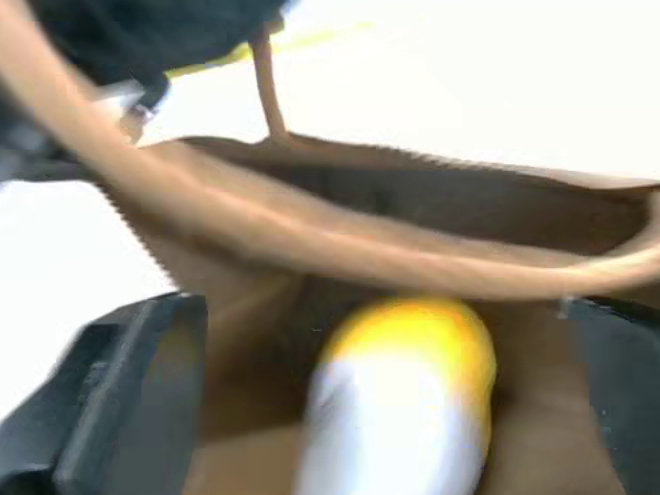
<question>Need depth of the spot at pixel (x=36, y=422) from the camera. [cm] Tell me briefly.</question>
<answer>The depth of the spot at pixel (x=36, y=422) is 5.9 cm.</answer>
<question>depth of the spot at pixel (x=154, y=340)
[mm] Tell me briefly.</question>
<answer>The z-distance from the camera to the spot at pixel (x=154, y=340) is 71 mm.</answer>
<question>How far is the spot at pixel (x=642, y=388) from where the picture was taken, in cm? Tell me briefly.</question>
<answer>Along the camera's viewing axis, the spot at pixel (x=642, y=388) is 7.5 cm out.</answer>
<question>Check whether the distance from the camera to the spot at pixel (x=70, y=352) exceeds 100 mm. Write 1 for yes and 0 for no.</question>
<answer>0</answer>
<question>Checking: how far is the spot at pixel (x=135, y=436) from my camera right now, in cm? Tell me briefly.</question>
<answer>The spot at pixel (x=135, y=436) lies at roughly 6.2 cm from the camera.</answer>
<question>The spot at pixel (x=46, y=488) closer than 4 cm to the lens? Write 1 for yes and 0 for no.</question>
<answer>0</answer>
